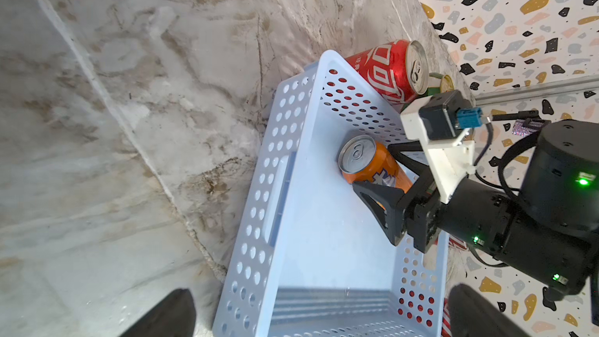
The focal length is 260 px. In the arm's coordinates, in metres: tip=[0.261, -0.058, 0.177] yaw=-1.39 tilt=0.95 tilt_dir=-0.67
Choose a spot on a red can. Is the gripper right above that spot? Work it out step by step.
Red can: at (385, 68)
Where the gripper would land: (168, 234)
Gap right in the image ≈ 0.163 m
Gap up in the image ≈ 0.145 m
Image right, in the arm's axes = (cos(yaw), sin(yaw)) = (cos(-1.39), sin(-1.39)) = (0.180, -0.984)
Image up, in the arm's axes = (-sin(yaw), cos(yaw)) = (0.984, 0.180)
Move = gap right × image right + gap up × image up = 0.163 × (0.180, -0.984) + 0.145 × (0.984, 0.180) = (0.172, -0.134) m
New position = tip + move = (0.261, -0.058) + (0.172, -0.134) = (0.433, -0.192) m
Distance to move = √(0.172² + (-0.134)²) = 0.218 m
Lined up (within 0.02 m)? 0.218 ≥ 0.02, so no
